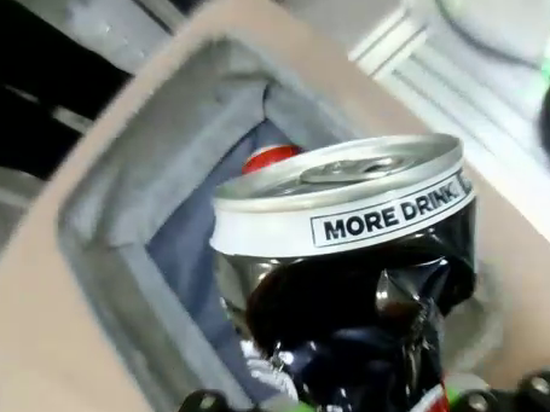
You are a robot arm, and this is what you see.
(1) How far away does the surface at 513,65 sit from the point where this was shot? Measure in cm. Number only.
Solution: 44.0
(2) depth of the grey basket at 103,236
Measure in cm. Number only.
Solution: 37.4
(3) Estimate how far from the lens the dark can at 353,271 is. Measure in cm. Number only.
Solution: 9.5
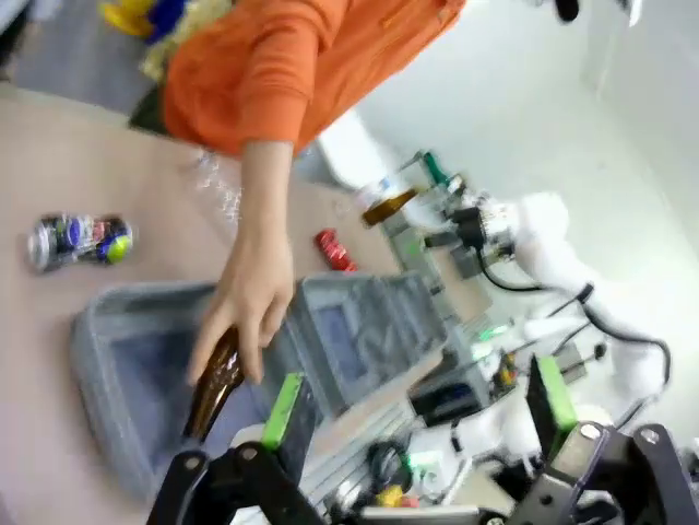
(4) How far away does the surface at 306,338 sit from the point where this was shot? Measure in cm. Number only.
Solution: 58.0
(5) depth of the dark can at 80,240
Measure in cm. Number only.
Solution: 36.6
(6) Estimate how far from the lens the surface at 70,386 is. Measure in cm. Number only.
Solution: 32.2
